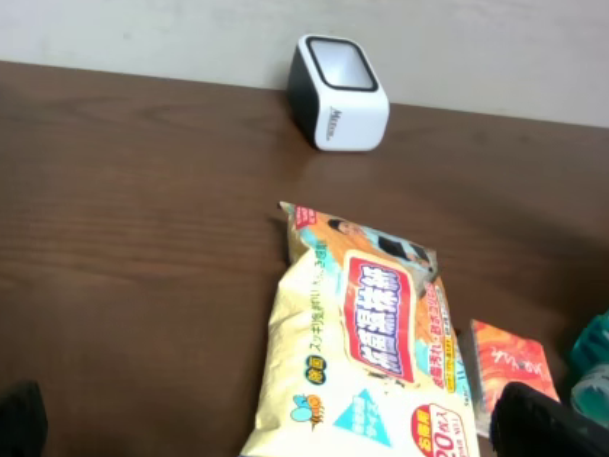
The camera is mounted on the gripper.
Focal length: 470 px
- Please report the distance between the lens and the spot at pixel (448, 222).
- 471 millimetres.
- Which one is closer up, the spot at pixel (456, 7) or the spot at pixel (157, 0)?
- The spot at pixel (157, 0).
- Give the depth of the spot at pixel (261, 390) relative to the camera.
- 250 millimetres.
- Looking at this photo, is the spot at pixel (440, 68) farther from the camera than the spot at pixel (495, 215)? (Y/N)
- Y.
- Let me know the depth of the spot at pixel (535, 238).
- 492 millimetres.
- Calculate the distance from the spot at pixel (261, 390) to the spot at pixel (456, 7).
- 565 millimetres.
